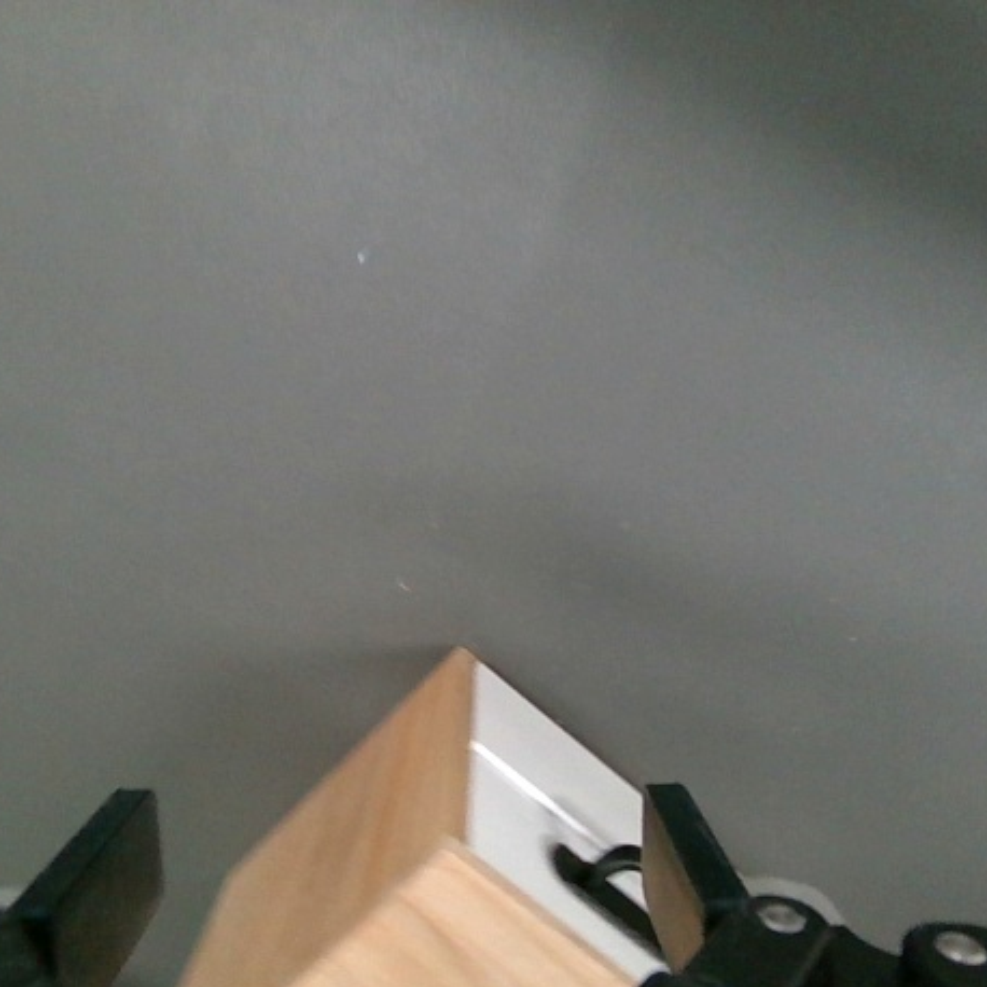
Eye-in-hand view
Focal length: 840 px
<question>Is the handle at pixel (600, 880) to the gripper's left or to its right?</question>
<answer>right</answer>
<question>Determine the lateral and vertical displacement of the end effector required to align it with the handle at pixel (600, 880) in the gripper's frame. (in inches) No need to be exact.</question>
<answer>3 inches to the right, 5 inches down</answer>
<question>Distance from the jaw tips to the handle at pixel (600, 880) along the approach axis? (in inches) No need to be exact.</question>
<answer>about 9 inches</answer>
